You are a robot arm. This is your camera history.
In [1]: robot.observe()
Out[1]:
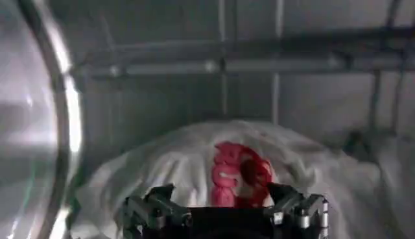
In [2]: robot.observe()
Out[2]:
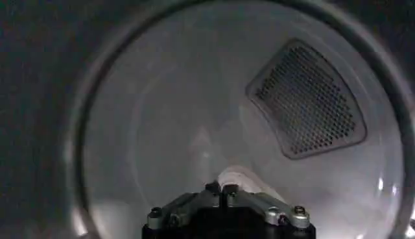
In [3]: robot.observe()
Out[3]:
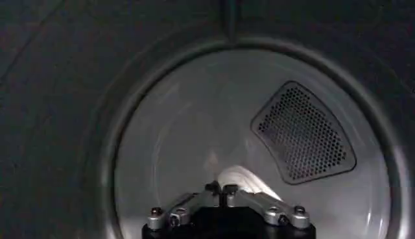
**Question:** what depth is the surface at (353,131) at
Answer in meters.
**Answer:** Approx. 0.486 m

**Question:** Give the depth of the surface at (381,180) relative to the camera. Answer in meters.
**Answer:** Approx. 0.458 m

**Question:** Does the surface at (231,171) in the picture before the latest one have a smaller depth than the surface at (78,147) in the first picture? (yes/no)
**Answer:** No

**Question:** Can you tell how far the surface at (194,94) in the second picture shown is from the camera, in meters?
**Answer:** Approx. 0.454 m

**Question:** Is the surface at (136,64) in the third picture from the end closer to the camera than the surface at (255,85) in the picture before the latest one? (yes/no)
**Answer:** Yes

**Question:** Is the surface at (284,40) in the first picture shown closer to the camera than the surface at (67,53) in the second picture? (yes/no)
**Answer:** Yes

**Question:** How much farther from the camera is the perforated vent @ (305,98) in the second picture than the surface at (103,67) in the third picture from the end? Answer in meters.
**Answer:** 0.083 m

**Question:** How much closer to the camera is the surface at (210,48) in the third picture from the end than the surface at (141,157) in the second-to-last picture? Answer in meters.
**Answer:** 0.144 m

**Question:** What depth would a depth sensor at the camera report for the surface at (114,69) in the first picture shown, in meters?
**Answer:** Approx. 0.345 m

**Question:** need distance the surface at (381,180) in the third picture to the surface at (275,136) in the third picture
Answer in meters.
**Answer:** Approx. 0.238 m

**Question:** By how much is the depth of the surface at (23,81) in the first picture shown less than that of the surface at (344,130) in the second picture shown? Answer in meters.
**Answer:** 0.109 m

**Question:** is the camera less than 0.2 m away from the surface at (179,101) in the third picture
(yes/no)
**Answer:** No

